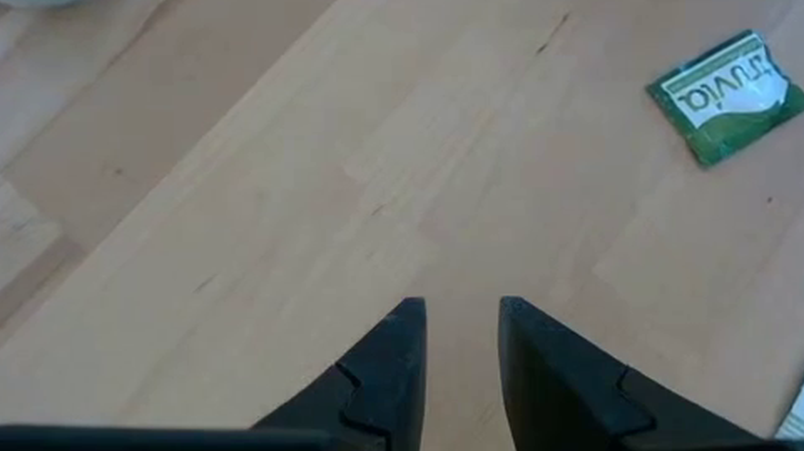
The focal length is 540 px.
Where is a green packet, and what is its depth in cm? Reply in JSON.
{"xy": [727, 97], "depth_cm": 20.6}
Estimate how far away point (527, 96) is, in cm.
20.6
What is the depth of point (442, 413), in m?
0.182
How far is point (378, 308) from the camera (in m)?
0.188
